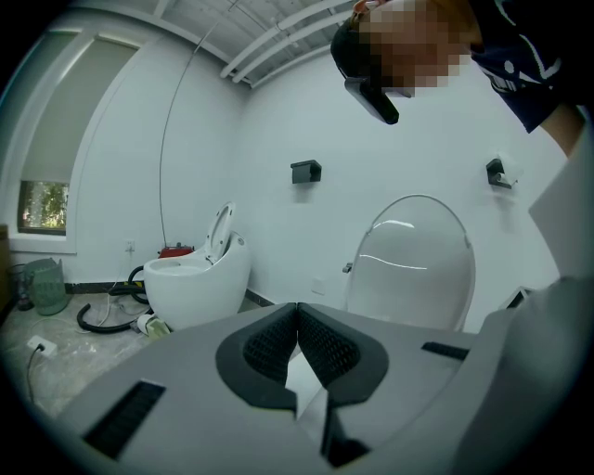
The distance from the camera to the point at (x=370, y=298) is 0.385 metres.
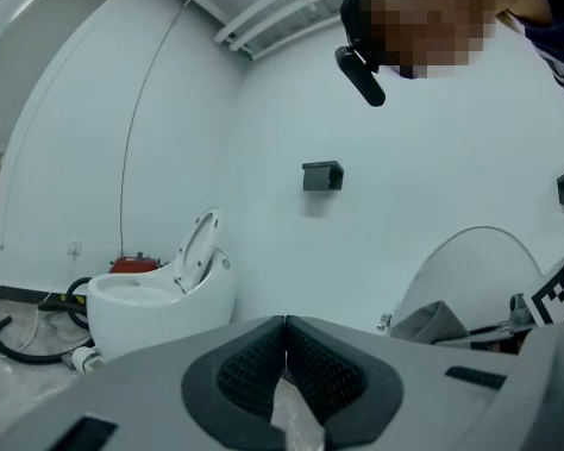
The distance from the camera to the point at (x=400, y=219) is 0.675 metres.
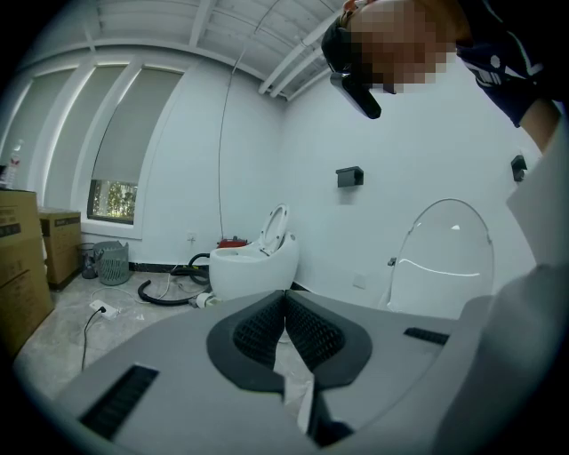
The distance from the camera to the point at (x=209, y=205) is 1.454 metres.
